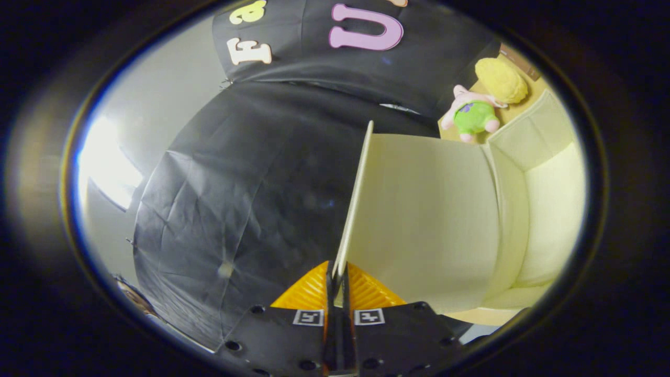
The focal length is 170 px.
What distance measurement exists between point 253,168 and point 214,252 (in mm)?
388

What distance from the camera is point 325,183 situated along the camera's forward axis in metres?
0.574

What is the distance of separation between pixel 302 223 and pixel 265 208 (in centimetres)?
14.2

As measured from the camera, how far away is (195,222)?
491mm

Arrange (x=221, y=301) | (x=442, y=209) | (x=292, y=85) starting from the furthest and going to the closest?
1. (x=292, y=85)
2. (x=221, y=301)
3. (x=442, y=209)

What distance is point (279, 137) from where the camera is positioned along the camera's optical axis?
2.026ft

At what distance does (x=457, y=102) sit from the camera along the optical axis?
324mm

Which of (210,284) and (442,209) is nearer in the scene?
(442,209)

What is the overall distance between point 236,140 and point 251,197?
0.317 m

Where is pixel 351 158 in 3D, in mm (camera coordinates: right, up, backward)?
(45, 150, -607)

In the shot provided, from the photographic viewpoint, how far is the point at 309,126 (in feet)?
2.098

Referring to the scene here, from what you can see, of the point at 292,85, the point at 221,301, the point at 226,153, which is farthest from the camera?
the point at 292,85

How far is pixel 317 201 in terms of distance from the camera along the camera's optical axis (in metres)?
0.554

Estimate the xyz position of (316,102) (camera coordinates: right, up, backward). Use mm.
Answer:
(-106, 494, -691)

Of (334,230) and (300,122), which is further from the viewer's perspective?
(300,122)

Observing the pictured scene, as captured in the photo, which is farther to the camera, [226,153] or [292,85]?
[292,85]

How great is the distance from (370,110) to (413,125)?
21.6 cm

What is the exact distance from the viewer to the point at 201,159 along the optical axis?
0.569m

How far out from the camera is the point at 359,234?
189 mm

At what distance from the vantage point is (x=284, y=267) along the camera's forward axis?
479 millimetres

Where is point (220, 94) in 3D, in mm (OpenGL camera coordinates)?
(-771, 748, -711)

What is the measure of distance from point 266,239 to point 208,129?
70.0 cm

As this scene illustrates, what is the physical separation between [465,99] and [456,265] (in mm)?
460
